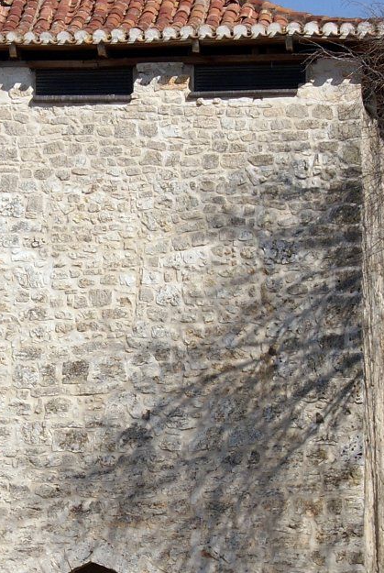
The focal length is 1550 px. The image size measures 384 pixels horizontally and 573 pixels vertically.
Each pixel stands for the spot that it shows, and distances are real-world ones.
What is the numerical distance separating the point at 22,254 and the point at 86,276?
0.57 metres

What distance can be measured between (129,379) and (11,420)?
1031 millimetres

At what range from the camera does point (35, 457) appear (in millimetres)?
12601

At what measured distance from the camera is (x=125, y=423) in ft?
41.4

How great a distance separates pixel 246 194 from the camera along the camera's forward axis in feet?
42.5

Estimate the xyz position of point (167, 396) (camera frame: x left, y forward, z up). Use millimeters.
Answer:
(203, 12666, -902)

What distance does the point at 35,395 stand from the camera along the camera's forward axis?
500 inches

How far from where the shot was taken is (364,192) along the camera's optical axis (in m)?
13.1

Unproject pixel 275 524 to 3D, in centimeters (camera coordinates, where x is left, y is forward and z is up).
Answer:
(-67, 1243, -192)

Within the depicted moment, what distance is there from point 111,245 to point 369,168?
2335 millimetres

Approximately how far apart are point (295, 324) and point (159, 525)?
6.55 feet

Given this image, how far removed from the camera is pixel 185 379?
12.7m

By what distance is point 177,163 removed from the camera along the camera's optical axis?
13.0 metres

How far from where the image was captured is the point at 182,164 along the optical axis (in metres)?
13.0

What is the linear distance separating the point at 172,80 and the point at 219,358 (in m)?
2.40

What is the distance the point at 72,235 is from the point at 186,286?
1.05 meters

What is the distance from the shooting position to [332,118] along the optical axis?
13040mm

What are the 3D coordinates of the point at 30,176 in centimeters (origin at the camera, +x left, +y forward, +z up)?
(136, 1303, 92)
